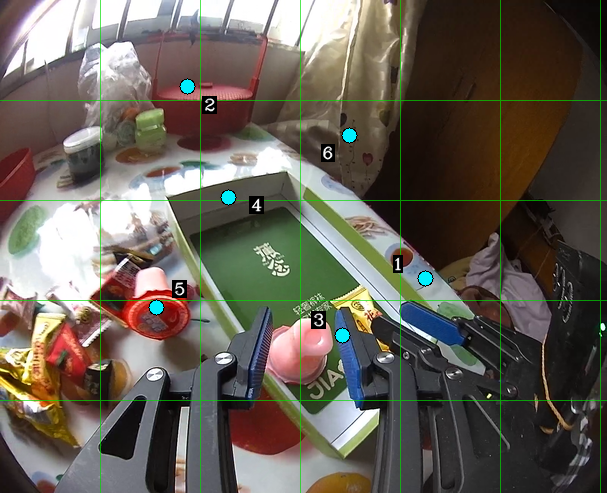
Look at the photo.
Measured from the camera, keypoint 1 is 26 cm away.
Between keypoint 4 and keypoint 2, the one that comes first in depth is keypoint 4.
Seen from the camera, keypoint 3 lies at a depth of 10 cm.
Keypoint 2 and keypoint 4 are 38 cm apart.
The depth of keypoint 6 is 61 cm.
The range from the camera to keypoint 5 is 12 cm.
